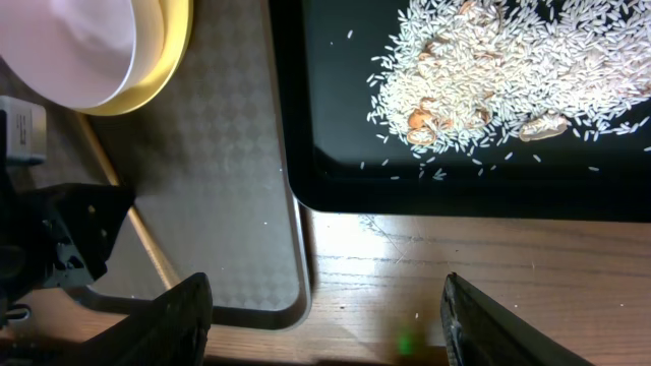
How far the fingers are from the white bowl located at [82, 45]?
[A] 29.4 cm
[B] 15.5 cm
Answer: [A] 29.4 cm
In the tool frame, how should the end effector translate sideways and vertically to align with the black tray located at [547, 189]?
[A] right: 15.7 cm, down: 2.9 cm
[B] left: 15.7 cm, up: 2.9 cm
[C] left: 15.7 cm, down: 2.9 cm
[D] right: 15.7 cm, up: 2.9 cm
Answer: [A] right: 15.7 cm, down: 2.9 cm
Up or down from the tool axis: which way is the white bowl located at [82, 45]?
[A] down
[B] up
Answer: [B] up
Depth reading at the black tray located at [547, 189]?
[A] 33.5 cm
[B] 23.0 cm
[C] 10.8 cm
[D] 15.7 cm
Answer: [B] 23.0 cm
